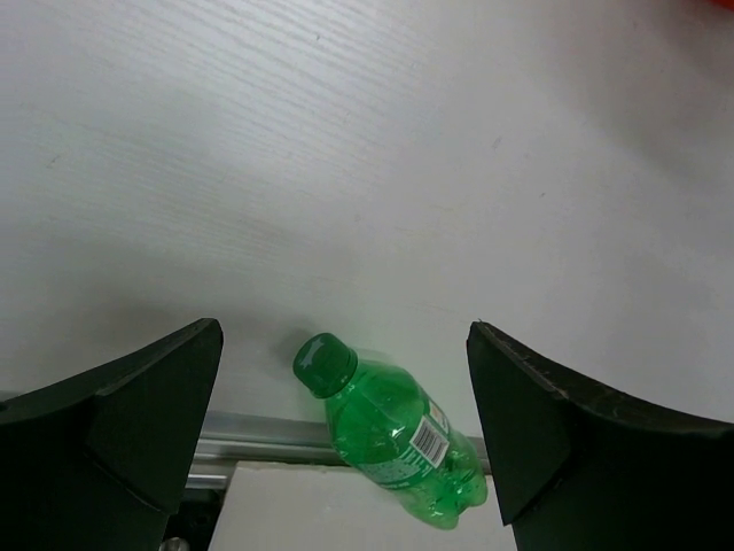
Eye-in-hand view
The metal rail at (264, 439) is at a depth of twenty-eight centimetres.
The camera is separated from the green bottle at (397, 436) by twenty-four centimetres.
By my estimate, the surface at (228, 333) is twenty-five centimetres from the camera.
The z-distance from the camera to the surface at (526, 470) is ten centimetres.
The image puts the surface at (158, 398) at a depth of eleven centimetres.
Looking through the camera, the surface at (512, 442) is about eleven centimetres away.
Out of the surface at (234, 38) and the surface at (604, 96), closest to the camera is the surface at (234, 38).
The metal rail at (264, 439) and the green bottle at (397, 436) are nine centimetres apart.
